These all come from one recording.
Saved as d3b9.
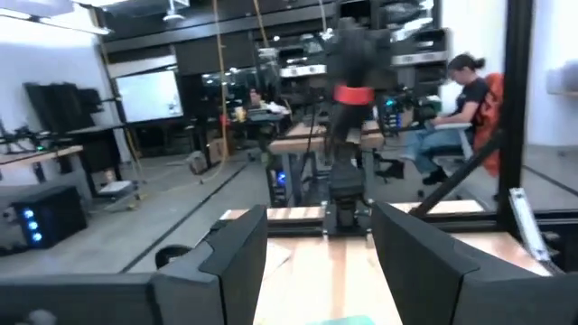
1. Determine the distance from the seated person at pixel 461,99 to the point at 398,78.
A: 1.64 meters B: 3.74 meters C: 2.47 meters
C
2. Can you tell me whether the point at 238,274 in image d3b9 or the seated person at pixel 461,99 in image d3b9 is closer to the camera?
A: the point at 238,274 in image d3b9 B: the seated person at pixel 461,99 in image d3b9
A
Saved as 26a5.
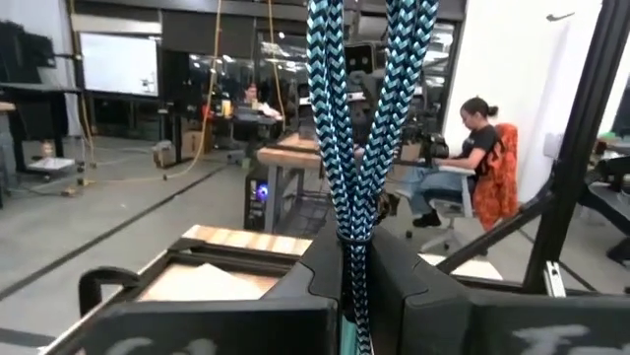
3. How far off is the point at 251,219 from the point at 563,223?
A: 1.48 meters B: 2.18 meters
B
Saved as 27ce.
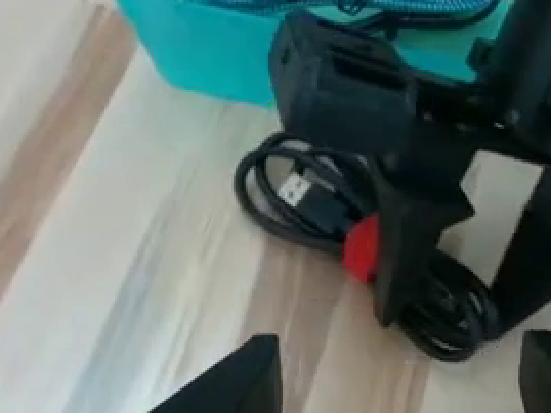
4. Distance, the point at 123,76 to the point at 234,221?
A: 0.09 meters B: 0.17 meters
A
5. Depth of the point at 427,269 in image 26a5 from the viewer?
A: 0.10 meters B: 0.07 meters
B
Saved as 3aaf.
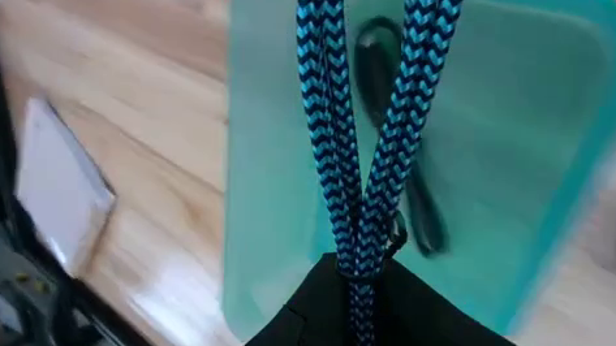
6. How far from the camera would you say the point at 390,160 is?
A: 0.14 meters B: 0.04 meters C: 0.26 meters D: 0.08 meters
D
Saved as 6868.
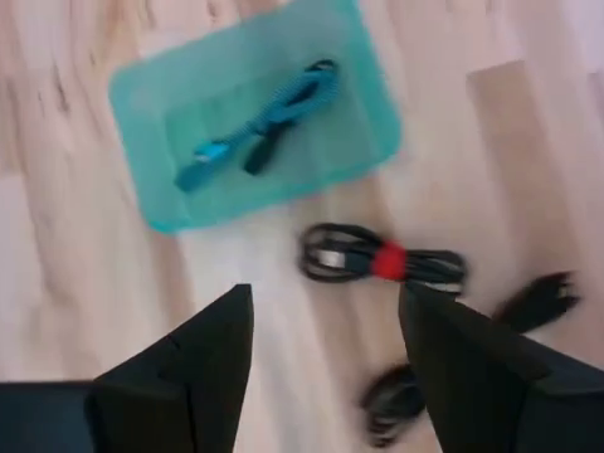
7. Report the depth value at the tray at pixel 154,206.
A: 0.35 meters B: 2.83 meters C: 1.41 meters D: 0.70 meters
A
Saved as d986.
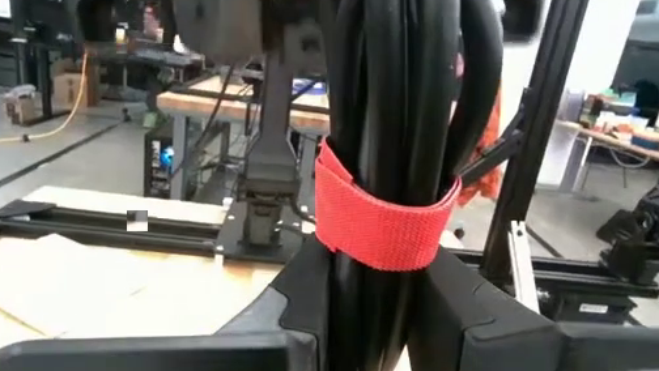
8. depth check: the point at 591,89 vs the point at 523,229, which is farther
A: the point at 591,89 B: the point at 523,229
A
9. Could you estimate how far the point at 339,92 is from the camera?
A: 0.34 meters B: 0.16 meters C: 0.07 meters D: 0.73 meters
C
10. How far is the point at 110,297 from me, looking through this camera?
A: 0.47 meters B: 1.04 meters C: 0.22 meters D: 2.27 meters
A
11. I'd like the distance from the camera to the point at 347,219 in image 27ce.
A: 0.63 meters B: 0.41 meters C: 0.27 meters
C
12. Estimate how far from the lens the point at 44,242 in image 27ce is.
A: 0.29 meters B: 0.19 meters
A
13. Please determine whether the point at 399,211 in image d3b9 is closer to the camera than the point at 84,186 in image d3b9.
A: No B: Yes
B
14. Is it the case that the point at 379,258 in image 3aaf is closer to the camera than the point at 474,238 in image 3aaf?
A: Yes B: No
A
